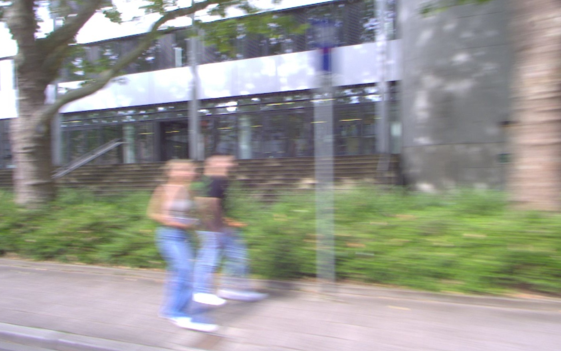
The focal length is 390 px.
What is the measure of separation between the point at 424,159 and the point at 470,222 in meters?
7.40

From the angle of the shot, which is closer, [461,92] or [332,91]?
[332,91]

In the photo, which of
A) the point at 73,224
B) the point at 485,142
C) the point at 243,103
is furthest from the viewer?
the point at 243,103

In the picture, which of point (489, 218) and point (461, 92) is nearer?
point (489, 218)

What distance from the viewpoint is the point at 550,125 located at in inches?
179

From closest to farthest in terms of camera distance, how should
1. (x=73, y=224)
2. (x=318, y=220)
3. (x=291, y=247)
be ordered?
(x=291, y=247) < (x=318, y=220) < (x=73, y=224)

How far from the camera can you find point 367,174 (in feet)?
39.8

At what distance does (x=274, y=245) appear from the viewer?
539 cm

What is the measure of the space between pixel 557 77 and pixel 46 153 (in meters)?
8.52

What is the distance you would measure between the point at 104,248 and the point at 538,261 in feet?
19.8

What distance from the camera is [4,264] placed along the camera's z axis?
675 centimetres

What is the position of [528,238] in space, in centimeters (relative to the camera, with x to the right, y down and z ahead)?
(282, 69, 441)

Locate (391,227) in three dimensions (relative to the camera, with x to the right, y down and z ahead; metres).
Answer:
(1.53, 0.69, 5.37)

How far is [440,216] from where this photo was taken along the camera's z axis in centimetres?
519

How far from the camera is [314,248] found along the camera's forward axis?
17.0 ft

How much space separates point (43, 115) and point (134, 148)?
16026 mm

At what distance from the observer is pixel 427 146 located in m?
12.2

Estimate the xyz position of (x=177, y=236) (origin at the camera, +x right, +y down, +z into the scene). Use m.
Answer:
(-1.05, 0.60, 4.02)

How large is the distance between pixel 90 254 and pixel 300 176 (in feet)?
24.7

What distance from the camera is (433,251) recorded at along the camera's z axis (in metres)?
4.77

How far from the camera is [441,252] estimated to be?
481 cm

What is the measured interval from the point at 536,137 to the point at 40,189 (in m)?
8.34

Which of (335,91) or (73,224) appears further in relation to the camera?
(73,224)
